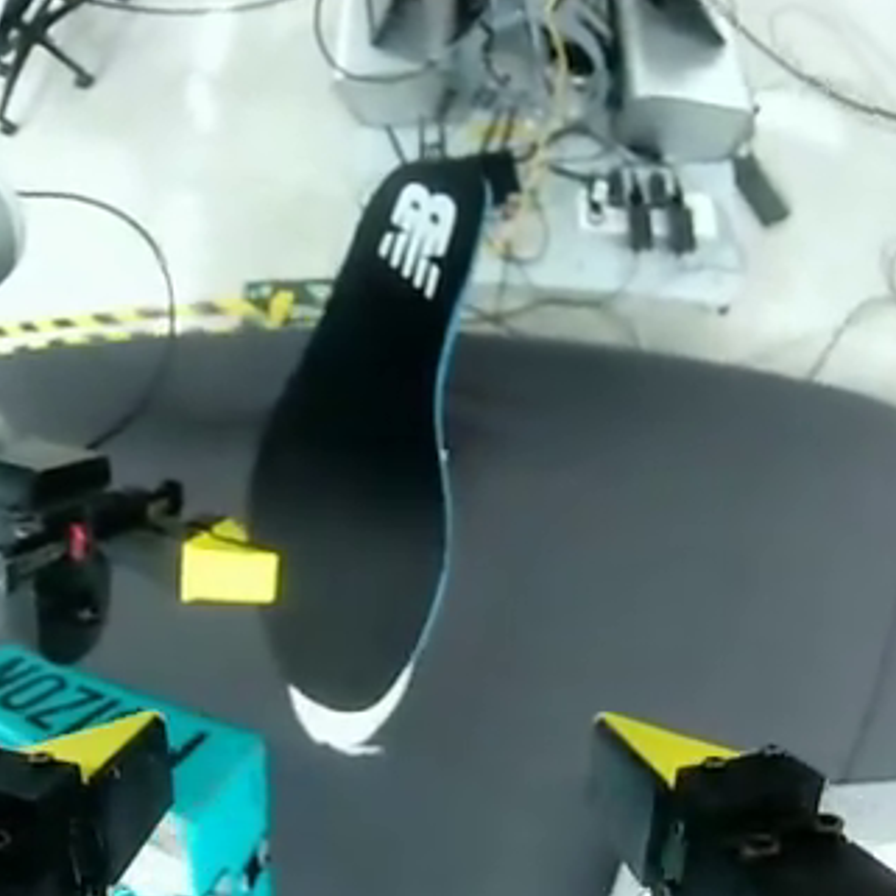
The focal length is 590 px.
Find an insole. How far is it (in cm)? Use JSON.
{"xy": [347, 473], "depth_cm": 24.2}
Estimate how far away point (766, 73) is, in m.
0.900
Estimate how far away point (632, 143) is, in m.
0.924
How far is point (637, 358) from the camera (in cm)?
43.3
